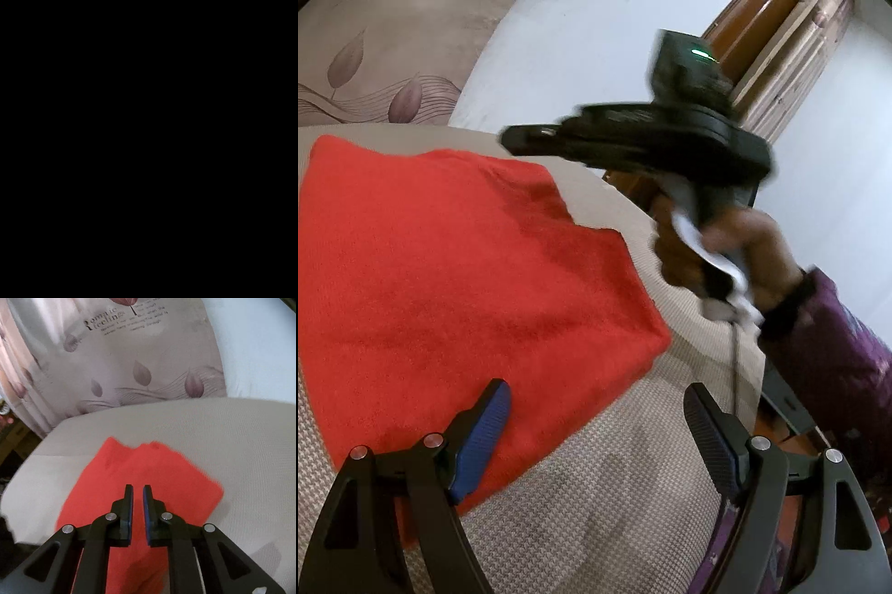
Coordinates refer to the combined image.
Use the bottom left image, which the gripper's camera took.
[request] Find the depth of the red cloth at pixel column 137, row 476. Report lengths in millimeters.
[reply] 203 millimeters
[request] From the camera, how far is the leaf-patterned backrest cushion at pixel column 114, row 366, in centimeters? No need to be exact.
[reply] 37 centimeters
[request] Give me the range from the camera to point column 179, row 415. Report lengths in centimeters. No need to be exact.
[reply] 34 centimeters
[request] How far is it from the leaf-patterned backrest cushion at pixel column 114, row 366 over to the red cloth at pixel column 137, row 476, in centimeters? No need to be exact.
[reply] 34 centimeters
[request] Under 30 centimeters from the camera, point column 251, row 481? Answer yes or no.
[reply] yes
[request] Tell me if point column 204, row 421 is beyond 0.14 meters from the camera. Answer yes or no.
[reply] yes
